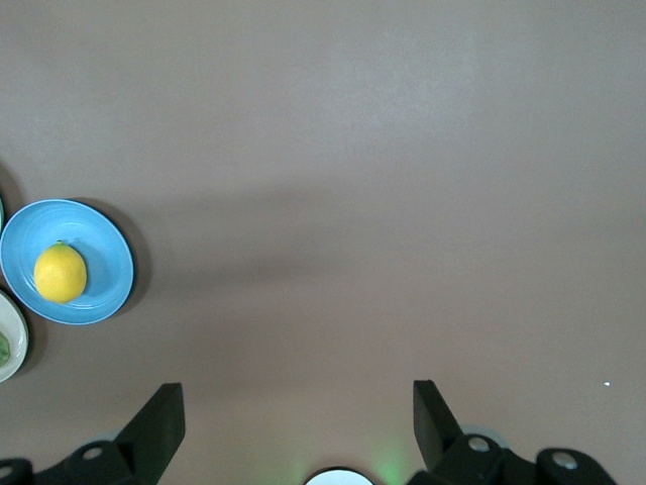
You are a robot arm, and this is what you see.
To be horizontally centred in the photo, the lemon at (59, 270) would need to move right.
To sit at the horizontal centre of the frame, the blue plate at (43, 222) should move right.
